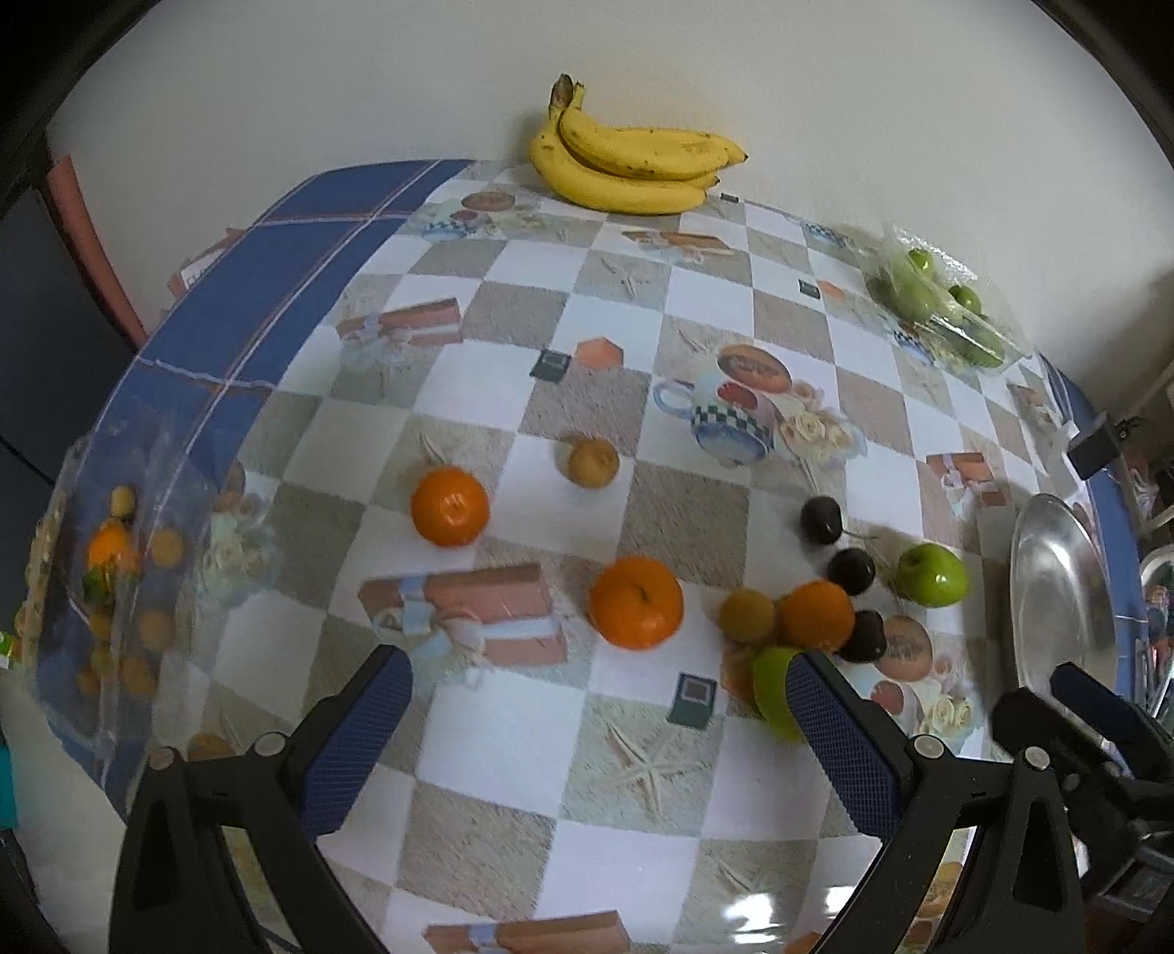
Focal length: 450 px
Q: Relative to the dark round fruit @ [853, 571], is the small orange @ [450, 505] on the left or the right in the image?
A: left
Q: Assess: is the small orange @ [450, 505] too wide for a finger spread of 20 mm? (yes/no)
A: yes
